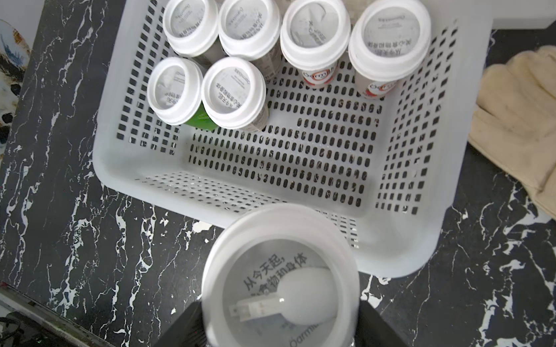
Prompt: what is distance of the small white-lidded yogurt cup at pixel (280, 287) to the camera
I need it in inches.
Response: Maybe 3.2 in.

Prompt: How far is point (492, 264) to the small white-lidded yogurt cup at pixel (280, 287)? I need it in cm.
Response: The distance is about 28.7 cm.

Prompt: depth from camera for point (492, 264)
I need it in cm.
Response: 23.8 cm.

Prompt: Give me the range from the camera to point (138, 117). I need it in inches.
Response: I'd estimate 11.2 in.

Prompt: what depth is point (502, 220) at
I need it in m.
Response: About 0.241 m.

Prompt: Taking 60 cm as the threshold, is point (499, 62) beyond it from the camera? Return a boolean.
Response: false

